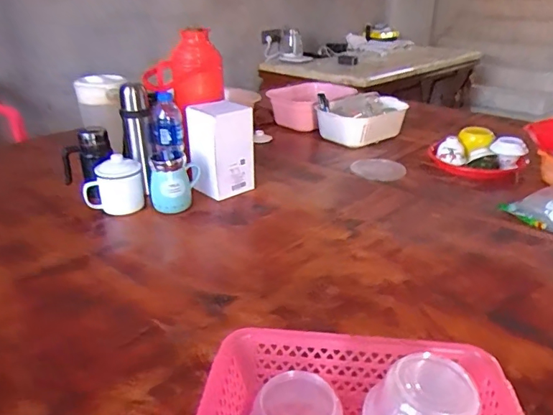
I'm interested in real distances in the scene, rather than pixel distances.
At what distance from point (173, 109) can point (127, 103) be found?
0.103m

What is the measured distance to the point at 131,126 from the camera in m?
1.061

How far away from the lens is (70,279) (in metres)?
0.810

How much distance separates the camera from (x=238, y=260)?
2.814ft

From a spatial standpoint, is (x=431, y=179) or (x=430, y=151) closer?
(x=431, y=179)

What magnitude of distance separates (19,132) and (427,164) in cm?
169.6

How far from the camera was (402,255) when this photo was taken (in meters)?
0.888

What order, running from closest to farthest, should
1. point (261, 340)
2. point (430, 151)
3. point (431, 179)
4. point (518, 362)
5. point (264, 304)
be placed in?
point (261, 340)
point (518, 362)
point (264, 304)
point (431, 179)
point (430, 151)

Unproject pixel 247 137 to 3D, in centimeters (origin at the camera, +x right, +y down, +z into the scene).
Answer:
(-6.7, -16.0, 107.7)

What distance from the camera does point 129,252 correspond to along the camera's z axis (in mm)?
898

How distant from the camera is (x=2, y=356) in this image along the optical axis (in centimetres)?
62.2

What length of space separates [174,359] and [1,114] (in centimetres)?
186.2

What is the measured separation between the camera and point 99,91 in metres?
1.156

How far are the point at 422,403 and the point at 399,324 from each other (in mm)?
259

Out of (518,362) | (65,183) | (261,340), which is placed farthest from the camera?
(65,183)

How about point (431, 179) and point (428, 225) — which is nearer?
point (428, 225)

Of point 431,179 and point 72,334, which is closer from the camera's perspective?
point 72,334

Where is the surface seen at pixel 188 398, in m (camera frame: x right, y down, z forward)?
(-0.107, 0.232, 0.573)

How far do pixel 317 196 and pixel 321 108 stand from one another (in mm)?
535

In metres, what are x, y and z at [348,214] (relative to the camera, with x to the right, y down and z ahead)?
(0.158, 0.015, 1.031)

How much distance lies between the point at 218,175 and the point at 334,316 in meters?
0.505

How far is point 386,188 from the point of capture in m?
1.154

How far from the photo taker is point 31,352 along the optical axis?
2.094ft
